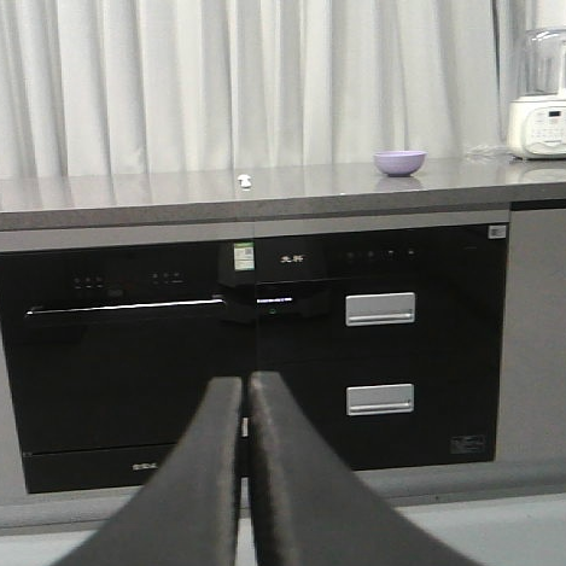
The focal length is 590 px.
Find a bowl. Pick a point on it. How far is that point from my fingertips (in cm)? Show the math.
Where the fingertips would meet: pixel (242, 412), depth ≈ 12.0 cm
Bowl: pixel (397, 163), depth ≈ 151.2 cm
Ahead = object depth - fingertip depth = 151.2 - 12.0 = 139.2 cm
Right of the fingertips ≈ 39.7 cm
Down from the fingertips ≈ -28.4 cm
Distance = sqrt(ahead^2 + right^2 + down^2) = sqrt(139.2^2 + 39.7^2 + (-28.4)^2) = 147.5 cm
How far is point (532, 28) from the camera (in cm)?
184.9
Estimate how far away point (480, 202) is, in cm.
134.3
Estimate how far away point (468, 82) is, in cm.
192.4
